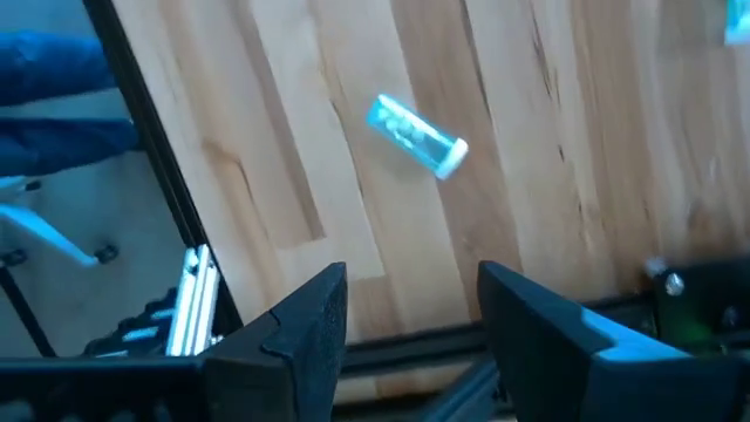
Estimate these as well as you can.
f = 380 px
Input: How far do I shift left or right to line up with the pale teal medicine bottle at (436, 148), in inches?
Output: right 0.9 inches
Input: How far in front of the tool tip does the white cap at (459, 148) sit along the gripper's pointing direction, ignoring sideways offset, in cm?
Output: 14.3 centimeters
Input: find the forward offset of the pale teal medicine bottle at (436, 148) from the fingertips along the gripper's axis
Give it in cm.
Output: 14.7 centimeters
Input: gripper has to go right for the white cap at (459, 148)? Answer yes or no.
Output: yes
